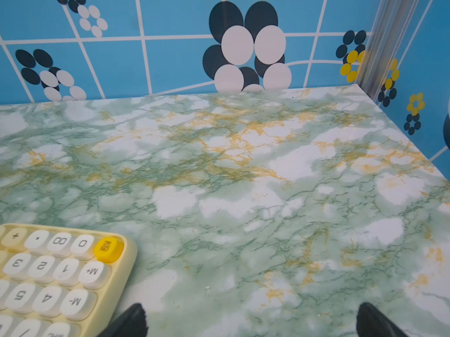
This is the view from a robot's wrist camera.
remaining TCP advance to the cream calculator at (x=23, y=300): 1.4 in.
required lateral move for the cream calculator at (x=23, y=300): Left.
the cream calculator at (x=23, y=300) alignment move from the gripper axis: Left 5.6 in, then down 1.4 in.
